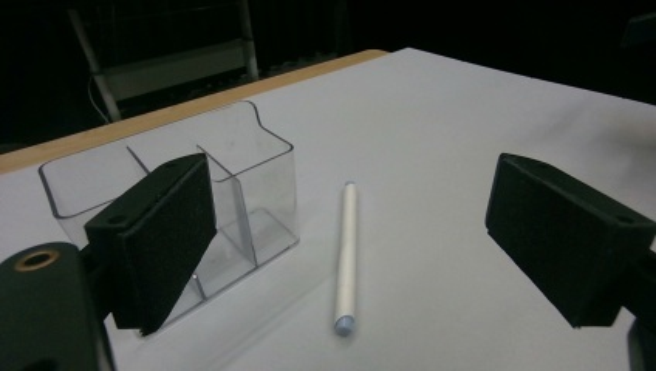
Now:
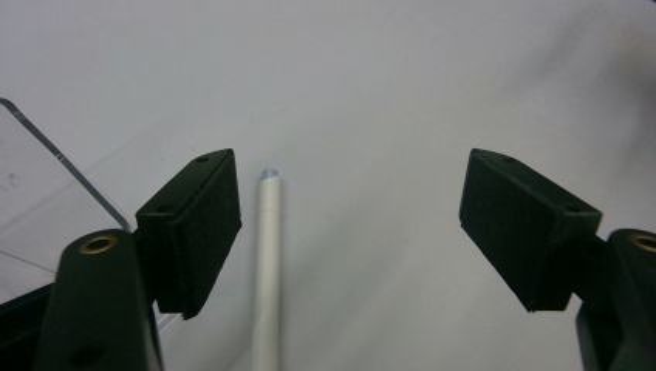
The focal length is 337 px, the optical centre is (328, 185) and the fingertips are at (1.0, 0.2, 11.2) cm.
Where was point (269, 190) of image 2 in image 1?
[350, 194]
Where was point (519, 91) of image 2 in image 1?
[527, 149]
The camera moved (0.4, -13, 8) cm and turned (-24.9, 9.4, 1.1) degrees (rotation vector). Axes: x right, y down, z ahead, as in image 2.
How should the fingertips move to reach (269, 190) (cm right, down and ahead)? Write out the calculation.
In image 1: (350, 194)
Lens distortion: small
With the camera's turn undone = (350, 194) rotated by (24.9, -9.4, -1.1) degrees = (292, 39)
Disparity in y = 39 - 190 = -151 px
Pixels from centre = 39 - 185 = -146 px
Depth = (focal length × move down - pixels from centre × move ahead) / disparity = (337 × (-13) - (-146) × 8) / (-151) = (-4381 - (-1168)) / (-151) = -3213 / (-151) = 21.3 cm
Right of the camera = (x - centre x) × depth / focal length = (269 - 328) × 21.3 / 337 = -3.7 cm
Down from the camera = (y - centre y) × depth / focal length = (190 - 185) × 21.3 / 337 = 0.3 cm
Offset = (right, down, depth) - fingertips = (-3.7, 0.3, 21.3) - (1.0, 0.2, 11.2) = (-4.7, 0.1, 10.1) cm
Between the fingers? no
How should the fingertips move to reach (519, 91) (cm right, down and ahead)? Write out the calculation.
In image 1: (527, 149)
Lens distortion: small
With the camera's turn undone = (527, 149) rotated by (24.9, -9.4, -1.1) degrees = (479, -11)
Disparity in y = -11 - 91 = -102 px
Pixels from centre = -11 - 185 = -196 px
Depth = (focal length × move down - pixels from centre × move ahead) / disparity = (337 × (-13) - (-196) × 8) / (-102) = (-4381 - (-1568)) / (-102) = -2813 / (-102) = 27.6 cm
Right of the camera = (x - centre x) × depth / focal length = (519 - 328) × 27.6 / 337 = 15.6 cm
Down from the camera = (y - centre y) × depth / focal length = (91 - 185) × 27.6 / 337 = -7.7 cm
Offset = (right, down, depth) - fingertips = (15.6, -7.7, 27.6) - (1.0, 0.2, 11.2) = (14.6, -7.9, 16.4) cm
Between the fingers? no
